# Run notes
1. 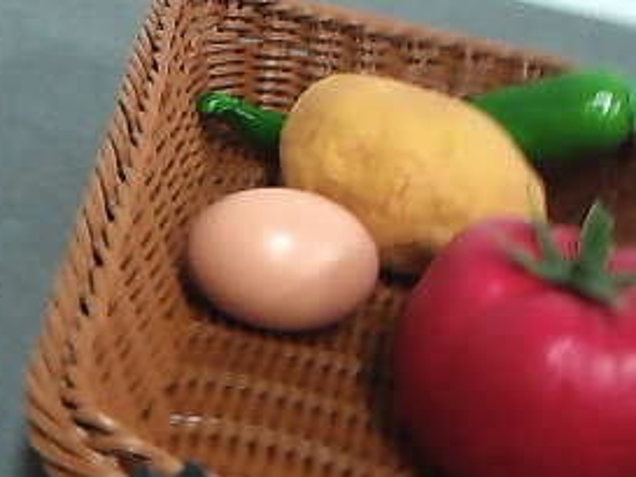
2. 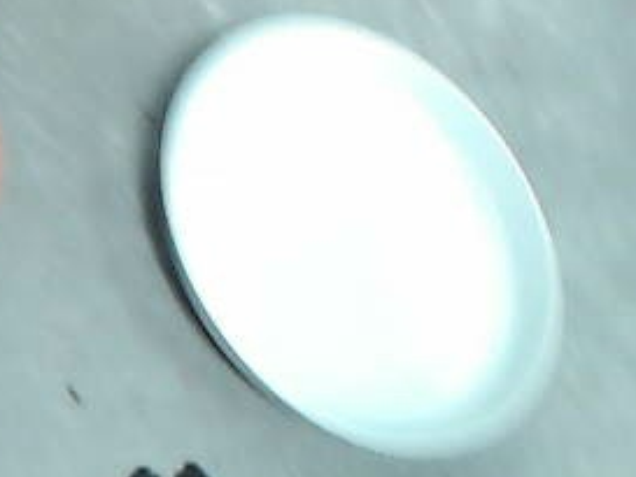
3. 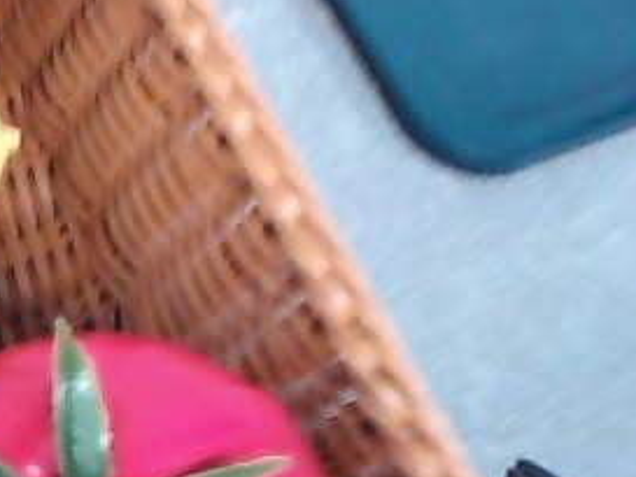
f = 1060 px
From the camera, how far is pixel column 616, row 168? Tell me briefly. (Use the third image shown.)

I'd say 12.3 in.

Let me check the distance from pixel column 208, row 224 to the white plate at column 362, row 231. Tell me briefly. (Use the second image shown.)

Estimated: 2.9 in.

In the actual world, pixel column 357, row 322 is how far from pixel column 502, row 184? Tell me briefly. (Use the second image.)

Just about 4.2 in.

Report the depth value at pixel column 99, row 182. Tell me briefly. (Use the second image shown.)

I'd estimate 15.1 in.

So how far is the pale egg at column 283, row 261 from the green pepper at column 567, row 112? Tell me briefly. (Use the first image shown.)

5.7 in or so.

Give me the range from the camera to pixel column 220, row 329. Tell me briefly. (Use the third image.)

Looks like 8.5 in.

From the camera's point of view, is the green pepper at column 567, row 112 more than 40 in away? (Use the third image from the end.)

no

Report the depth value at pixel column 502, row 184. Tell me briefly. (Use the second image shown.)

It's roughly 19.2 in from the lens.

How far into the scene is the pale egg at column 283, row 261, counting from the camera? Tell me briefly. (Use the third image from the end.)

Approximately 12.1 in.

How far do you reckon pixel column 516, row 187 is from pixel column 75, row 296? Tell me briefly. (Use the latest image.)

The distance is about 5.0 in.

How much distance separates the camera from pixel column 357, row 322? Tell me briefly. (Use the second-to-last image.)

Approximately 16.6 in.

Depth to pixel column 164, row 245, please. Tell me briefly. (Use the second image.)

About 15.4 in.

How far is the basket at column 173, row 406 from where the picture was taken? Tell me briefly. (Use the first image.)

11.4 in.

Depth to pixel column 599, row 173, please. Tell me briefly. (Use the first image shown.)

Pixel column 599, row 173 sits about 16.3 in away.

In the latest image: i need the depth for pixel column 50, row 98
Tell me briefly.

9.8 in from the camera.

